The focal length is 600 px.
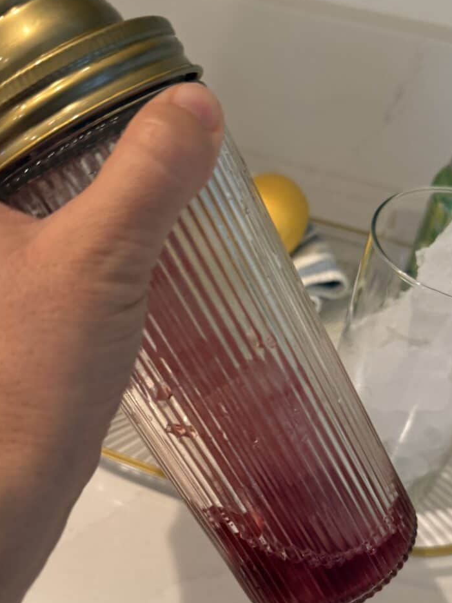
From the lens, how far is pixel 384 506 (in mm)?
281

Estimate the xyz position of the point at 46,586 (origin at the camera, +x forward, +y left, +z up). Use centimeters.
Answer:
(31, 9, -15)

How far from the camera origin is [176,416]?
235 millimetres

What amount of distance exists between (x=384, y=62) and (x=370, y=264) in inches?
6.6

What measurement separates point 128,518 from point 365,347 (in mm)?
162

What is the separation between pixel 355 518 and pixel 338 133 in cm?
27

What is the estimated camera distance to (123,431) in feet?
1.22

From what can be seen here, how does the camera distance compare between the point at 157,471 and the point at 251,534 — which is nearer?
the point at 251,534

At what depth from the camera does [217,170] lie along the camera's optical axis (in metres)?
0.21

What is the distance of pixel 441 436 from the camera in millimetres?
316

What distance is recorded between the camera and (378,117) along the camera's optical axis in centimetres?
42

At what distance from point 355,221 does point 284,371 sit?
0.27 m

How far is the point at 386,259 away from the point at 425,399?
73 millimetres

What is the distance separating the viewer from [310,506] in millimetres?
258

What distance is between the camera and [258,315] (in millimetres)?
225

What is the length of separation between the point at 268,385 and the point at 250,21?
273mm

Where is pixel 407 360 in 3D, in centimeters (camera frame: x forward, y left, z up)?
(29, -9, -3)

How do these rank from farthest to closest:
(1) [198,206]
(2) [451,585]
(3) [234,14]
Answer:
(3) [234,14] > (2) [451,585] > (1) [198,206]

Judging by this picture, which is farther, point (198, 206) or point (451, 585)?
point (451, 585)

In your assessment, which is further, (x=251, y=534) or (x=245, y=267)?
(x=251, y=534)

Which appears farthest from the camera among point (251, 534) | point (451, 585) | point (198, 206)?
point (451, 585)

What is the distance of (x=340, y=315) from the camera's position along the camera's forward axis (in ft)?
1.40

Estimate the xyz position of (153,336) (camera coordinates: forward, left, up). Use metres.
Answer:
(0.21, 0.03, -0.01)
